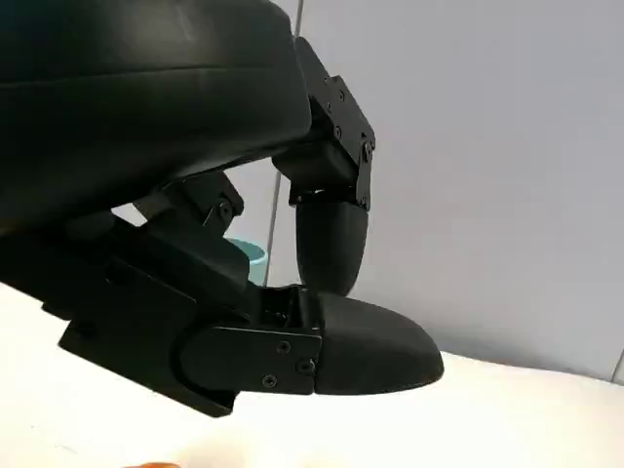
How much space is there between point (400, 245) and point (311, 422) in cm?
21.4

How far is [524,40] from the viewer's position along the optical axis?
343mm

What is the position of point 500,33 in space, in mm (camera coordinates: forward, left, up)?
(347, -167, 185)

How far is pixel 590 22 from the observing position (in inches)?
12.88

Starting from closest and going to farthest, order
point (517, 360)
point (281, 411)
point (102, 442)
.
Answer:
point (102, 442) → point (281, 411) → point (517, 360)

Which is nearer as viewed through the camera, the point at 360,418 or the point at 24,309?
the point at 360,418

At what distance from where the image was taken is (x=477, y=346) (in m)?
0.414

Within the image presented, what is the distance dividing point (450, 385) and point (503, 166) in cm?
21.4

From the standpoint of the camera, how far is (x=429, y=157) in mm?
388

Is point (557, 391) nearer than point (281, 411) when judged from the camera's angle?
No

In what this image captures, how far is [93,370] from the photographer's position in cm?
28.7

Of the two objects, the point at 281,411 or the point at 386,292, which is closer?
the point at 281,411

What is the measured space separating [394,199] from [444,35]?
0.534 feet

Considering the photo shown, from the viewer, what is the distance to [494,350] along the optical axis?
0.410 metres

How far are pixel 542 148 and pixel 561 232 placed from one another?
8.3 centimetres

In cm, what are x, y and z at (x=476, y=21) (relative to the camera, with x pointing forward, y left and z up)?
(34.9, -14.6, 19.7)

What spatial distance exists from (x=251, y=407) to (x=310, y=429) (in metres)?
0.046

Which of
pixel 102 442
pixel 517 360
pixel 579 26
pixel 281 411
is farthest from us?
pixel 517 360

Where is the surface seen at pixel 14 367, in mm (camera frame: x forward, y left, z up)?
(277, 221, -96)

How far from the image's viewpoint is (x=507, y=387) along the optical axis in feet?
1.160

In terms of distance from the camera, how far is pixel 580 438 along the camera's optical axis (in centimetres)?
29.5

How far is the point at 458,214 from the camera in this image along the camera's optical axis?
0.393m

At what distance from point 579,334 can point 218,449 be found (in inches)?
14.12
